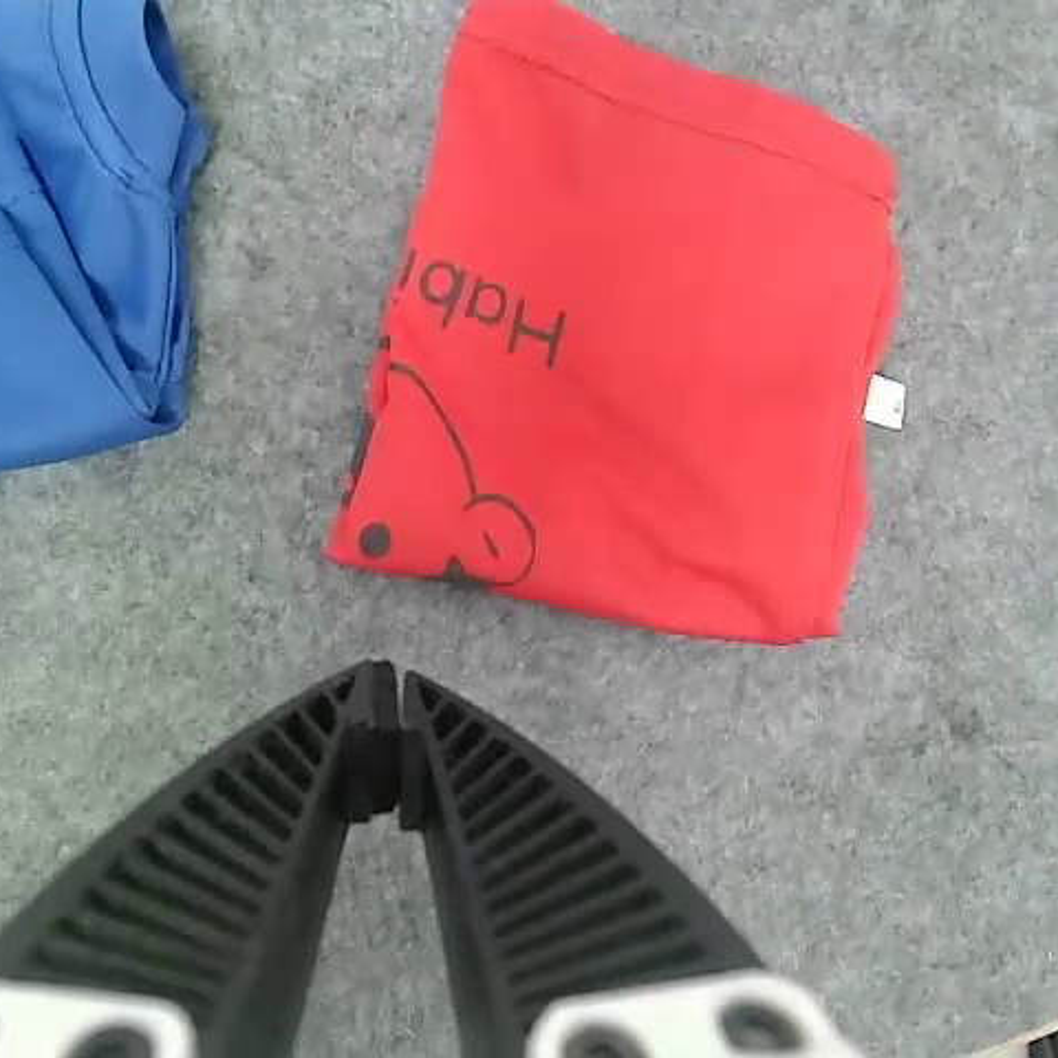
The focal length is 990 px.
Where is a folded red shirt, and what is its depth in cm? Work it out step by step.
Position in the image: (642, 397)
Opposite edges: (578, 610), (712, 73)
Size in pixels = √((712 - 578)² + (610 - 73)²) = 553 px
Actual size ≈ 16.1 cm
Distance from the camera = focal length × actual size / size in pixels = 990 × 16.1 / 553 = 28.8 cm
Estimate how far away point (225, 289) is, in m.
0.287
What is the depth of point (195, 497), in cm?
28.1
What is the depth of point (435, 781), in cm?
11.1
